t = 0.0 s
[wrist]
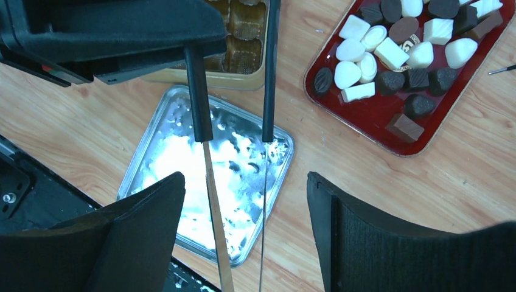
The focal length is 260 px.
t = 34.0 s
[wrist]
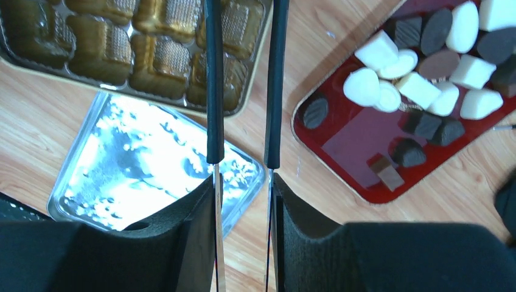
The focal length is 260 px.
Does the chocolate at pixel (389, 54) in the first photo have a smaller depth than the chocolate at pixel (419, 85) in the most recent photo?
No
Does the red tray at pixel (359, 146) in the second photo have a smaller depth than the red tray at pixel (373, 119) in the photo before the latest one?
Yes
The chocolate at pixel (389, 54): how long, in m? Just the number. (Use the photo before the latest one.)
0.037
